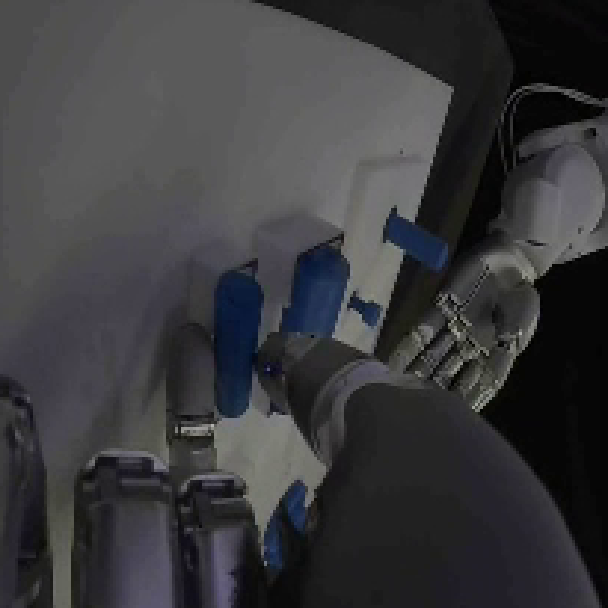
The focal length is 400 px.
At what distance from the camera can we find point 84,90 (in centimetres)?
7.6

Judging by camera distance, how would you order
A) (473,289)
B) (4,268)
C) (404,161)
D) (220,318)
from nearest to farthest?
(4,268)
(220,318)
(404,161)
(473,289)

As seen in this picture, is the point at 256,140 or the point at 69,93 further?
the point at 256,140

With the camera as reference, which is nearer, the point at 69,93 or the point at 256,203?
the point at 69,93

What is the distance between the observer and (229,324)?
0.407 feet

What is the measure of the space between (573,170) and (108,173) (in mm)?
427

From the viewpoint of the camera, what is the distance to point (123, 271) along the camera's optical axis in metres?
0.102

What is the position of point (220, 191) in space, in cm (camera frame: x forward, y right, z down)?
(12.6, -2.6, -2.9)

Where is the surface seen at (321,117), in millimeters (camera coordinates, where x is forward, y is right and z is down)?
(162, 8, -62)

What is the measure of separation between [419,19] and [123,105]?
0.621 ft

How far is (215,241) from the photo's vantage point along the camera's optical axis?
0.132 meters

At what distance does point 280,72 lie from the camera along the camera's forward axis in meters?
0.131

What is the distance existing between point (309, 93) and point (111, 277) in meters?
0.094

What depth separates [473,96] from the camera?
39.0 centimetres

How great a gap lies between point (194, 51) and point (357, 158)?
0.391 ft

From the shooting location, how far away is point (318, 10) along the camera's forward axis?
136mm

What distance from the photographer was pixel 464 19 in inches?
11.14

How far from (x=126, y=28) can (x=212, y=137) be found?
39 millimetres

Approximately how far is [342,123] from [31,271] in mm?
140

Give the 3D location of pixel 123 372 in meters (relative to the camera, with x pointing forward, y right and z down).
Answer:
(0.113, -0.055, 0.015)

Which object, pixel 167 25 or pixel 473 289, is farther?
pixel 473 289

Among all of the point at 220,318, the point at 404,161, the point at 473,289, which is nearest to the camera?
the point at 220,318

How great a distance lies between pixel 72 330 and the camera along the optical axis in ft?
0.301
